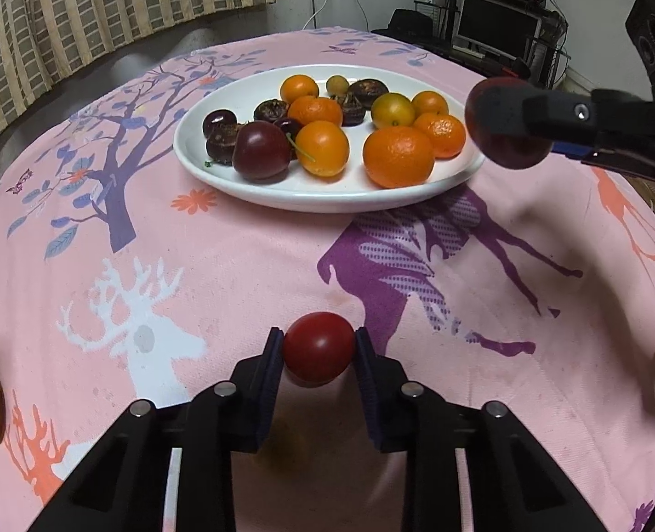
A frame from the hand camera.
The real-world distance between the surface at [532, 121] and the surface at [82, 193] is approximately 0.338m.
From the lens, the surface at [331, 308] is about 0.139m away.
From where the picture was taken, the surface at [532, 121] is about 0.067m away.
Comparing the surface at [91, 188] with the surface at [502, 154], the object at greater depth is the surface at [91, 188].
